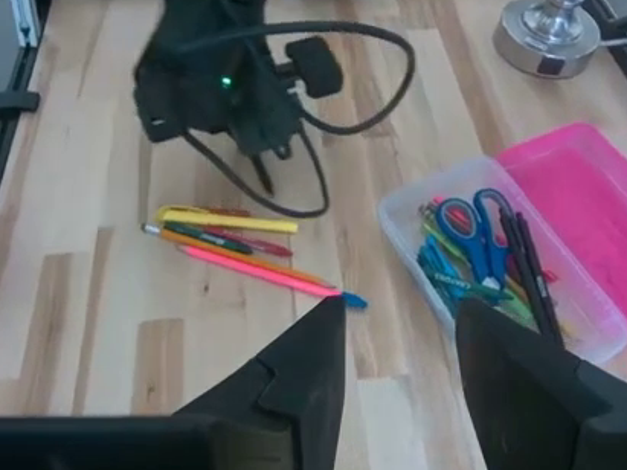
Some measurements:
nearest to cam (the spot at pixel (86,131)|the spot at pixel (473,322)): the spot at pixel (473,322)
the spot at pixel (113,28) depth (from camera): 25 in
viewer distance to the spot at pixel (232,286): 18 in
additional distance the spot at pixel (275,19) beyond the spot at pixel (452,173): 7 in
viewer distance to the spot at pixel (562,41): 23 in
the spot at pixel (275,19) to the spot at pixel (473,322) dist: 25 in
